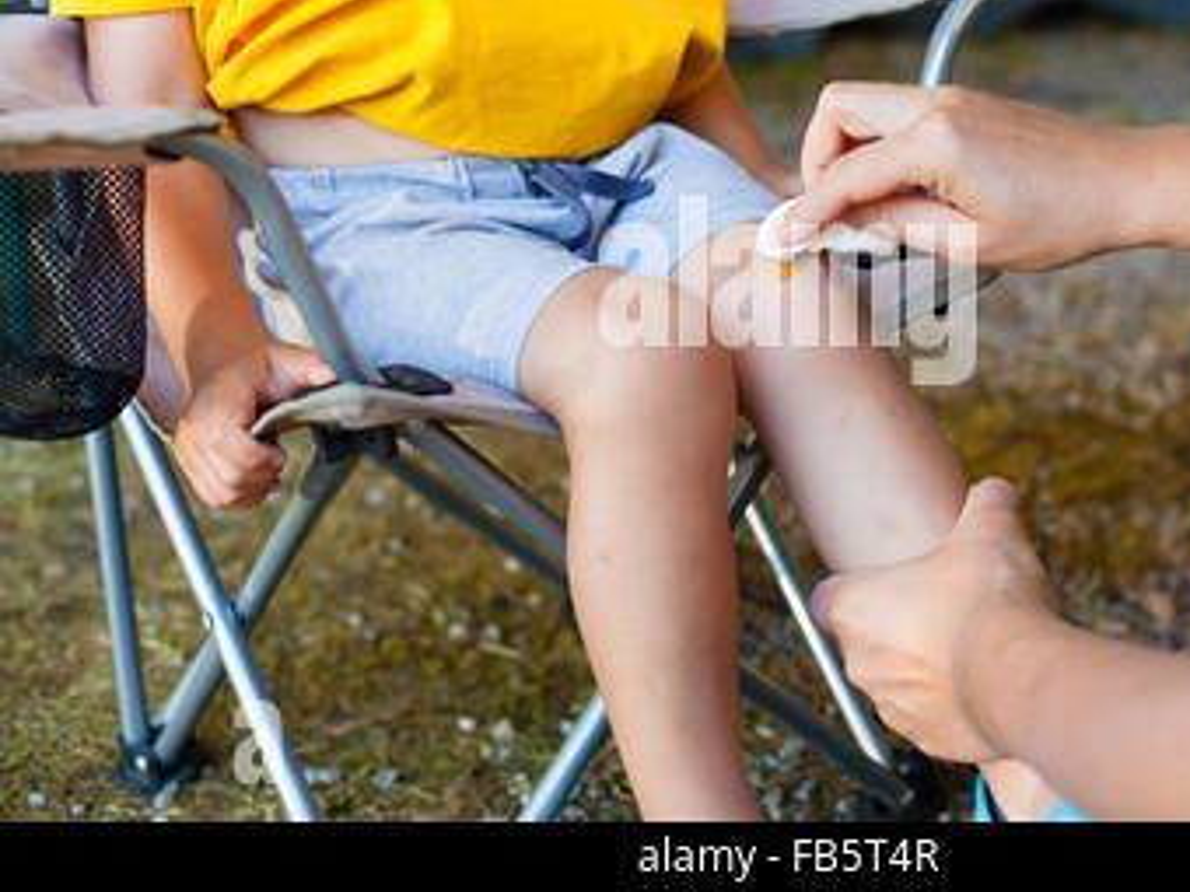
Please tell me the depth of the denim shorts as seen from the camera.
Answer:
Approx. 129 cm.
please estimate depth for the white wipe
Answer:
Approx. 121 cm.
